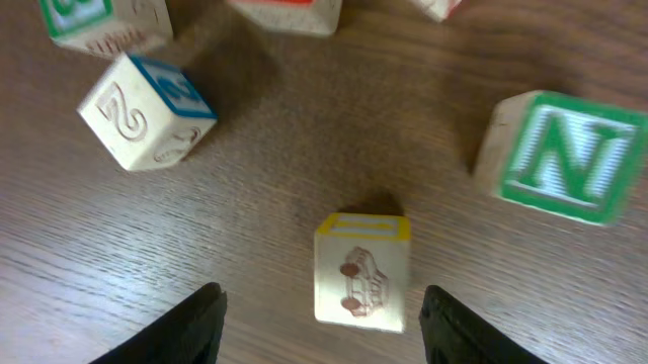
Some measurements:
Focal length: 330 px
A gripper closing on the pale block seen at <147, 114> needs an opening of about 40 millimetres.
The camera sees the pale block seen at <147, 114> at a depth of 115 millimetres.
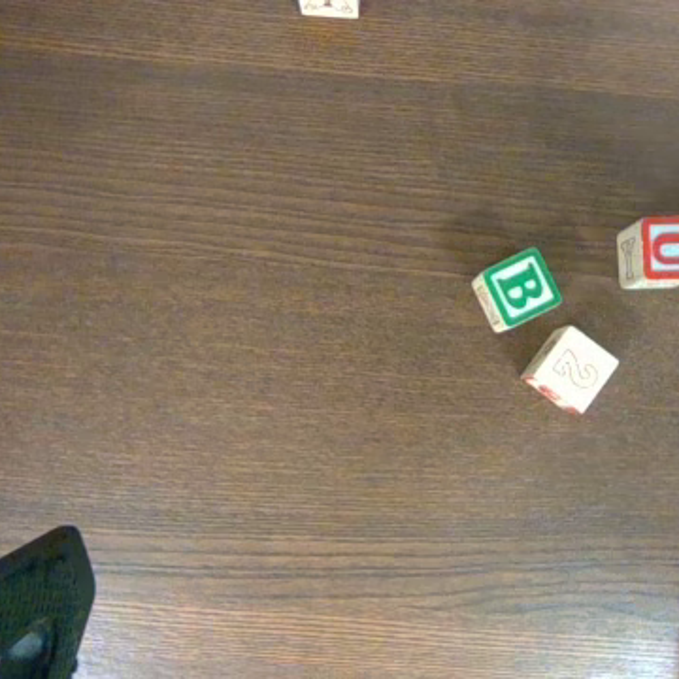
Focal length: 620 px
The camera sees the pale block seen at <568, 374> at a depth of 288 millimetres.
